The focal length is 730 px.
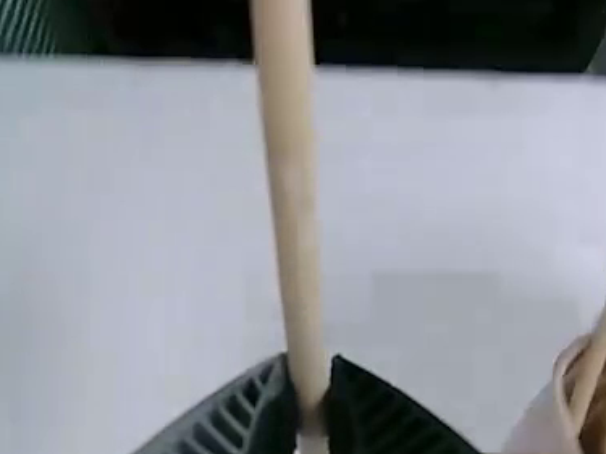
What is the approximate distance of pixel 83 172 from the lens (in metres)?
0.403

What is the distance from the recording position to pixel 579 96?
0.426 m

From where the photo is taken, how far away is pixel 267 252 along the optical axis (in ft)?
1.270

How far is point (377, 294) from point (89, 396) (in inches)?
5.80

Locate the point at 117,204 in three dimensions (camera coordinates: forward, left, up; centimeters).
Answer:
(39.5, 9.9, 1.2)

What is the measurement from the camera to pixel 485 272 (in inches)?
14.95

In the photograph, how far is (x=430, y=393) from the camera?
35.5 centimetres

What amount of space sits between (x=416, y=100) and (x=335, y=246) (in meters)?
0.108

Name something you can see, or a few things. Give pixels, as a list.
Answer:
- basket [540, 446]

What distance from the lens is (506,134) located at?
0.419m

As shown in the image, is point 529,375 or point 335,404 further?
point 529,375

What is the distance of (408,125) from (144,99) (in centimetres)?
15.4

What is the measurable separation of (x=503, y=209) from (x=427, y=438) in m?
0.306

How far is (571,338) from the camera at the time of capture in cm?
36.9

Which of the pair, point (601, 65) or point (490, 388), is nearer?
point (490, 388)

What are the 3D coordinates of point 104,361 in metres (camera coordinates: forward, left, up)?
(0.357, 0.095, -0.065)

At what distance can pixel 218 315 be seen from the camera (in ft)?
1.205

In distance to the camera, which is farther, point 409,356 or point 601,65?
point 601,65
